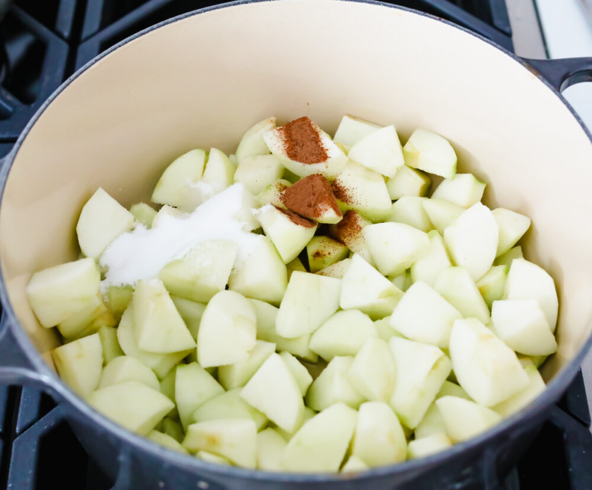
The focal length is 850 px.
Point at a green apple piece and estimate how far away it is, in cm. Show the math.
Position in the image: (416, 378)
Edge pixels: (410, 428), (421, 344)
Size in the image = sqrt((421 - 410)^2 + (428 - 344)^2) = 85 px
Real size: about 3.6 cm
Distance = focal length * real size / size in the image = 850 * 3.6 / 85 = 36.0 cm
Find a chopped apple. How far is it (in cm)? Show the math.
Position in the image: (484, 363)
Edge pixels: (454, 322), (509, 397)
Size in the image = sqrt((509 - 454)^2 + (397 - 322)^2) = 93 px
Real size: about 3.8 cm
Distance = focal length * real size / size in the image = 850 * 3.8 / 93 = 34.7 cm
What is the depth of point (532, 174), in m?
0.412
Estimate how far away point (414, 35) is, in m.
0.413
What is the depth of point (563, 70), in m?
0.385
